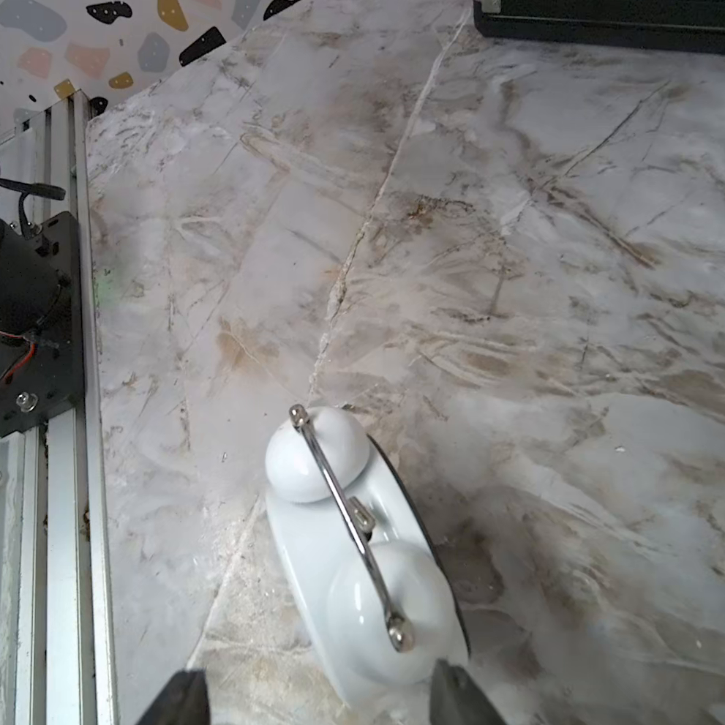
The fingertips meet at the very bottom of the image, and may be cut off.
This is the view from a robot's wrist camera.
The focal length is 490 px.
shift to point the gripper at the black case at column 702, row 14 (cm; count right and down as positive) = [23, -16]
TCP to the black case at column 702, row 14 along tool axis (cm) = 30
